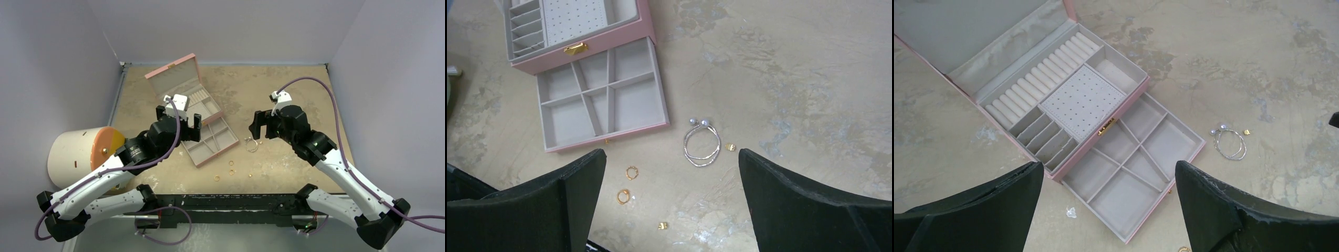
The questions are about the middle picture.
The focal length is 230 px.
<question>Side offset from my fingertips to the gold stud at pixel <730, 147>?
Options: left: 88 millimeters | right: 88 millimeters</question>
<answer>right: 88 millimeters</answer>
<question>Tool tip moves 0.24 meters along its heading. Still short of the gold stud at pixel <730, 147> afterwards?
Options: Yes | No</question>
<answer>No</answer>
